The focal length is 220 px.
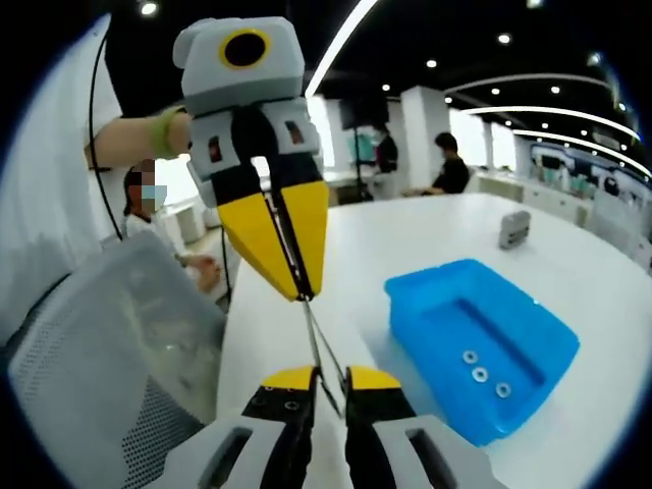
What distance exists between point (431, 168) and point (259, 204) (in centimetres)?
409.4

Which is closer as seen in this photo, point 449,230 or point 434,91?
point 449,230

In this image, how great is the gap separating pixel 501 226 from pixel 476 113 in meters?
6.16

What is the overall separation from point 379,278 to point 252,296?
184mm

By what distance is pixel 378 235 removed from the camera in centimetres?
46.0

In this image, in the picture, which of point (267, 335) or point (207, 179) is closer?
point (207, 179)

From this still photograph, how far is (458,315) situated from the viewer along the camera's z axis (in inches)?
8.02

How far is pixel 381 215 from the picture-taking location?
0.61m

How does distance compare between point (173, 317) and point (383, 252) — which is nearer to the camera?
point (173, 317)

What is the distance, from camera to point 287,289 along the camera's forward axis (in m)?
0.08

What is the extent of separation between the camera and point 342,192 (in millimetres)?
2618

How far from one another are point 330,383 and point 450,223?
19.65 inches

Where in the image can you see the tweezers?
(313, 331)

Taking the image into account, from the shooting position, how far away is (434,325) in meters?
0.20

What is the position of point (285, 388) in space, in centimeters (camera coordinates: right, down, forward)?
(-1.8, 5.1, 7.5)

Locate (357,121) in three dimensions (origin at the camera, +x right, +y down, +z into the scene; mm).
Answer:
(230, -1152, 1508)

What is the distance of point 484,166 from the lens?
4.27m

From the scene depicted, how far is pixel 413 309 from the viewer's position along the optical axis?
0.509 feet
